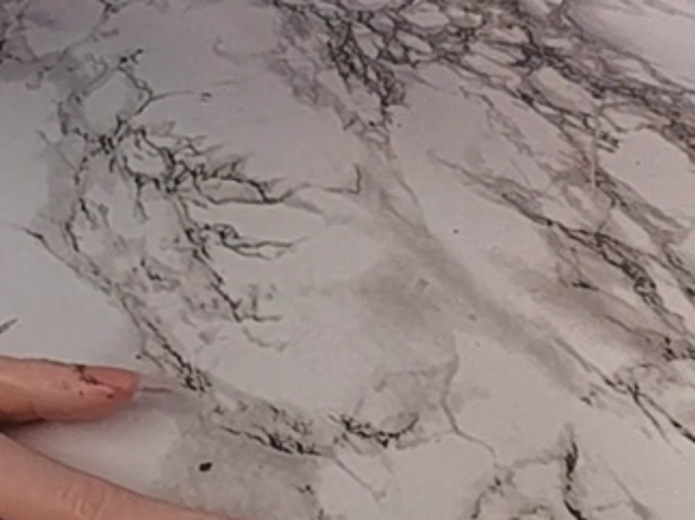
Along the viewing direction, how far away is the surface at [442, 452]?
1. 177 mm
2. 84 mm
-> 1
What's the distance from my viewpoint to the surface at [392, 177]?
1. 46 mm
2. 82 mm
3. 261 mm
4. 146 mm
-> 3
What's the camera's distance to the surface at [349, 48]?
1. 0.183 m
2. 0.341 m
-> 2
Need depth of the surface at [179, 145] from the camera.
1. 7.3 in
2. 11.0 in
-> 2
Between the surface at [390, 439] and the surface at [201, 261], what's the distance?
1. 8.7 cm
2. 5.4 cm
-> 1
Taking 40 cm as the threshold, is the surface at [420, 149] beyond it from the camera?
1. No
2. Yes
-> 1
